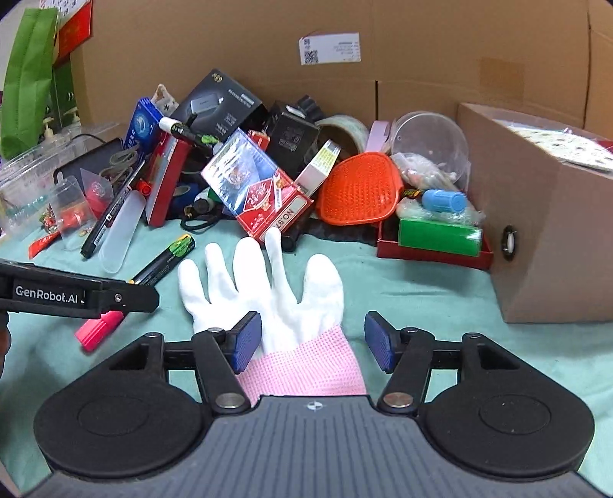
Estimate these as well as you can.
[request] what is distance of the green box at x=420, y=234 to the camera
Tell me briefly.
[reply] 19 centimetres.
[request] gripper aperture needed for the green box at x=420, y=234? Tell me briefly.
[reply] Just about 2 centimetres.
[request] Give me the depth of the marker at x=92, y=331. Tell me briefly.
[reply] 15 centimetres.
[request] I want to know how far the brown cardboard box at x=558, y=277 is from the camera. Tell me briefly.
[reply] 13 centimetres from the camera.
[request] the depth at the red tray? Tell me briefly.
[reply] The camera is 23 centimetres from the red tray.
